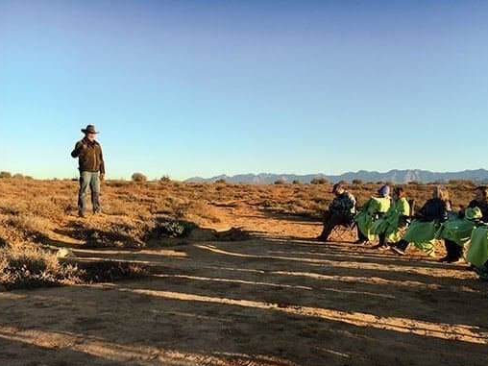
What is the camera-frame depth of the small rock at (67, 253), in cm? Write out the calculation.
Edge pixels: (56, 254), (74, 253)
Real span parallel to the image plane ≈ 33.2 cm
Span in pixels = √((74 − 56)² + (254 − 253)²) = 18 px
Focal length ≈ 440 px
Distance = focal length × real span / span in pixels = 440 × 33.2 / 18 = 811.6 cm
